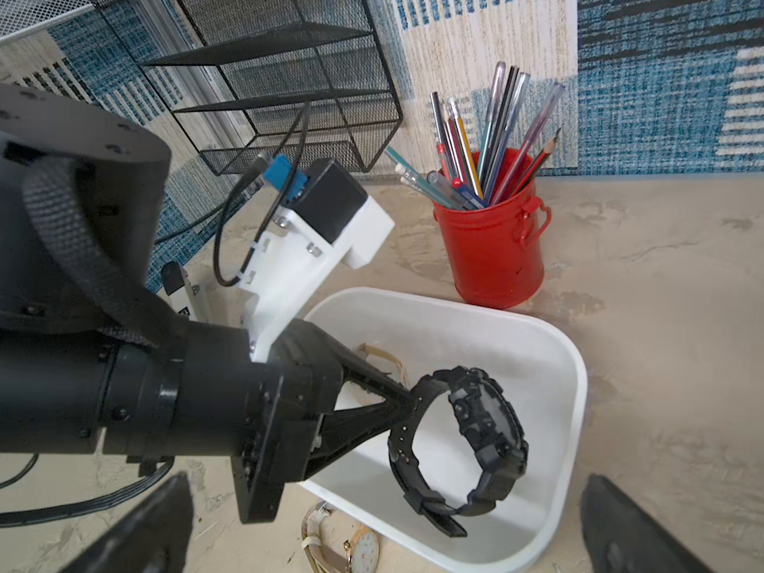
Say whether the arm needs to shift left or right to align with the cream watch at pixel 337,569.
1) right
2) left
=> 2) left
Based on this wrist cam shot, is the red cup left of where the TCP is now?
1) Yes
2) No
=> 2) No
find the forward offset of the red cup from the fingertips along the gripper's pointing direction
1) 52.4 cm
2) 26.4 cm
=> 2) 26.4 cm
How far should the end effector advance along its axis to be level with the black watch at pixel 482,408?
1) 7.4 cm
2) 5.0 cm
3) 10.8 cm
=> 3) 10.8 cm
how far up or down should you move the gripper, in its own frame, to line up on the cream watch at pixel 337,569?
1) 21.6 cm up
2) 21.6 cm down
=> 2) 21.6 cm down
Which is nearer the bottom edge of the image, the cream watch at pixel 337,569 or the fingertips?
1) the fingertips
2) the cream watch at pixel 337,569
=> 2) the cream watch at pixel 337,569
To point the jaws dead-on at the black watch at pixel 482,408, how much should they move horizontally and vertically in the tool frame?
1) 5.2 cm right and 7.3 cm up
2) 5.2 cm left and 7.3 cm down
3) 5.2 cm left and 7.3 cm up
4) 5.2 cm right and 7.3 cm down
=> 4) 5.2 cm right and 7.3 cm down
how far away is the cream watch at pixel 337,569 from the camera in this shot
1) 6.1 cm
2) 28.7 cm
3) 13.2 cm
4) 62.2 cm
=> 2) 28.7 cm
